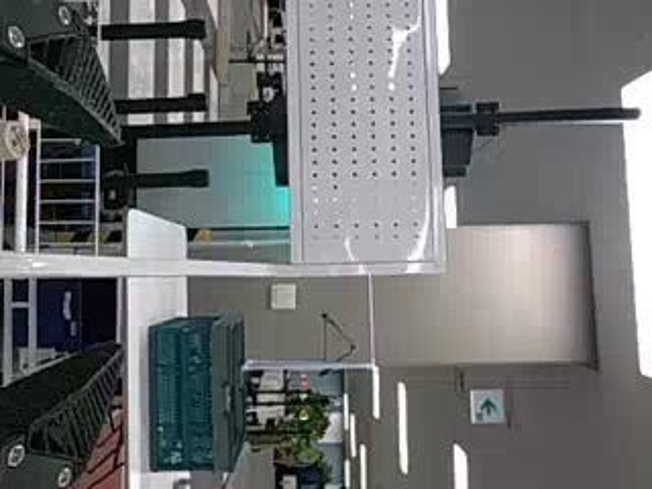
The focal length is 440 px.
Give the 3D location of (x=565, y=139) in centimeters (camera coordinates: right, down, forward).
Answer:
(133.7, -59.0, 257.8)

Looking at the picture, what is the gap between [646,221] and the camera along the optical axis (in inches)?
70.56

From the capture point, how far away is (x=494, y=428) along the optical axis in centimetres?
310.3

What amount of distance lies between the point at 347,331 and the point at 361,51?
1.761 meters

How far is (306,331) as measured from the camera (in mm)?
2200

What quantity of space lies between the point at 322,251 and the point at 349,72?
23.5 centimetres

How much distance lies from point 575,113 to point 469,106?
0.341 m

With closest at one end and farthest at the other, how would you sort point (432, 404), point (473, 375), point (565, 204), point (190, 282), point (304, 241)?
1. point (304, 241)
2. point (190, 282)
3. point (565, 204)
4. point (473, 375)
5. point (432, 404)

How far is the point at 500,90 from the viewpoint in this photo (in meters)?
3.317

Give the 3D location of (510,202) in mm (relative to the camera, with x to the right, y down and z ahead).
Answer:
(1239, -283, 3089)

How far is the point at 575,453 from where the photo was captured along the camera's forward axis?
2.355 meters

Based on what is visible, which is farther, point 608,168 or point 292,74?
point 608,168

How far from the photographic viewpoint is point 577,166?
246.0 cm

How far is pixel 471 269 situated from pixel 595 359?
749 millimetres

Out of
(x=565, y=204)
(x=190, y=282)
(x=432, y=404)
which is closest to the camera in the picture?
(x=190, y=282)

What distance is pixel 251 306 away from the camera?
2.200m

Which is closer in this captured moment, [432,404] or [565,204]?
[565,204]

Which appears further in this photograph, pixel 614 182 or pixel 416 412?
pixel 416 412

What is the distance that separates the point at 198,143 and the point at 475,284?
1.600 m

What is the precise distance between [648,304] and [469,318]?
72.0cm

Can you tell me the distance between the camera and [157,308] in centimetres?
140.4

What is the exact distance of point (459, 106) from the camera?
1.600 m

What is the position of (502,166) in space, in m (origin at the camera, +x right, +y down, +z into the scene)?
(1.231, -0.553, 3.206)
